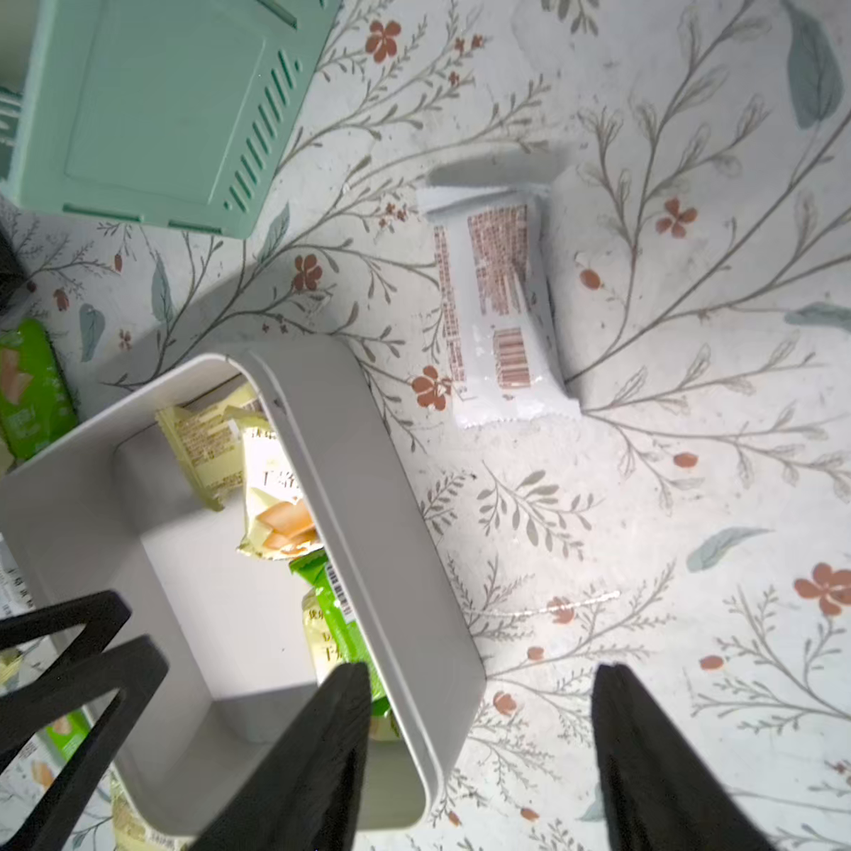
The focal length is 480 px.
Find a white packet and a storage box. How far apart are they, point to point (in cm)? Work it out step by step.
White packet: at (485, 220), depth ≈ 16.8 cm
Storage box: at (102, 518), depth ≈ 27.1 cm
Difference across the image ≈ 24.8 cm
Depth difference = 27.1 - 16.8 = 10.3 cm
Total distance = sqrt(difference across the image^2 + depth difference^2) = sqrt(24.8^2 + 10.3^2) = 26.9 cm
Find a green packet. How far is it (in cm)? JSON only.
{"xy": [35, 409], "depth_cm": 27.7}
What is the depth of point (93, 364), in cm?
27.6
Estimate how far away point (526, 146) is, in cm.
17.5
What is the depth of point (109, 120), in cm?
14.6
